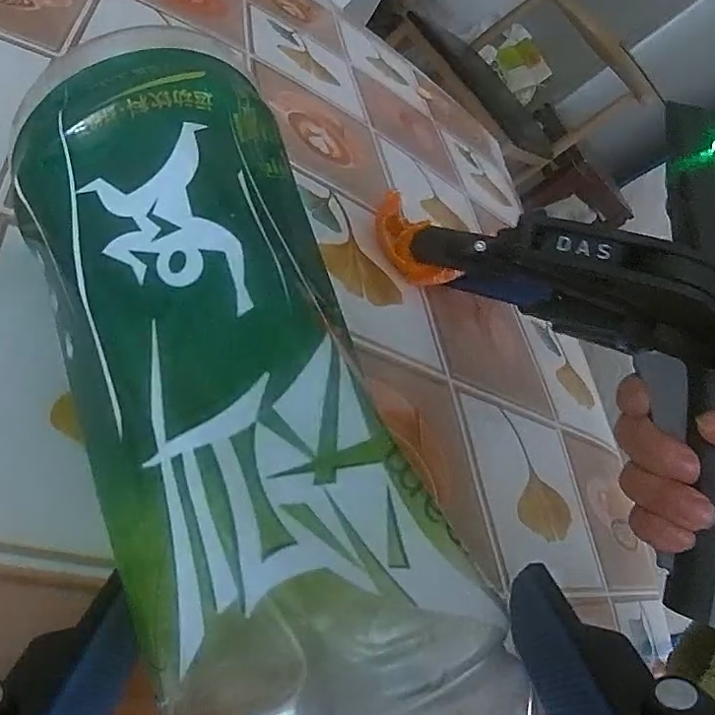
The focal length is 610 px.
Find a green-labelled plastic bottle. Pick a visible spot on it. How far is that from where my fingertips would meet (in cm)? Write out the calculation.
Where the fingertips would meet: pixel (331, 583), depth ≈ 13.1 cm
Green-labelled plastic bottle: pixel (341, 687), depth ≈ 9.3 cm
Ahead = object depth − fingertip depth = 9.3 − 13.1 = -3.8 cm
Right of the fingertips ≈ 0.2 cm
Down from the fingertips ≈ 0.8 cm
Distance = √(ahead² + right² + down²) = √((-3.8)² + 0.2² + 0.8²) = 3.9 cm
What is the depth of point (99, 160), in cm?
10.7
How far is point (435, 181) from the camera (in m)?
0.386
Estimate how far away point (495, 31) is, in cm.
127.1
